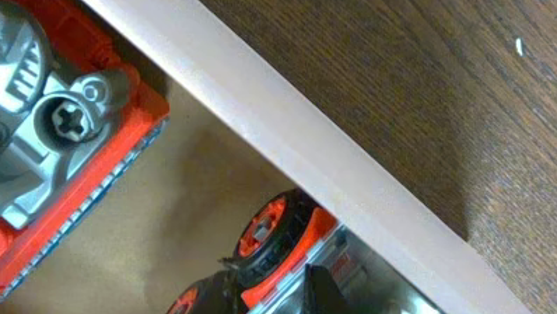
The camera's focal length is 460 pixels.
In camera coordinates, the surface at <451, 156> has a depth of 16 centimetres.
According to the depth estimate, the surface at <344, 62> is 15 centimetres from the camera.
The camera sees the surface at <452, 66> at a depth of 15 centimetres.
